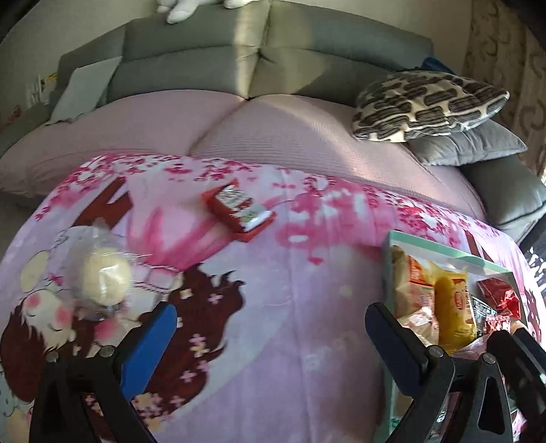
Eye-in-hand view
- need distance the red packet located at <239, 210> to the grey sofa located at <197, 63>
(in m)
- 0.853 metres
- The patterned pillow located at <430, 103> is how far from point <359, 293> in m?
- 0.445 metres
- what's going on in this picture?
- a black gripper is over a table with a pink patterned cloth, with a few packaged items and a box of packets on it, and a sofa with cushions behind.
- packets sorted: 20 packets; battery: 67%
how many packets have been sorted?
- 20 packets have been sorted.
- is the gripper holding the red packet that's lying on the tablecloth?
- no, that packet is just lying on the tablecloth.
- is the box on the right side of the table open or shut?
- open
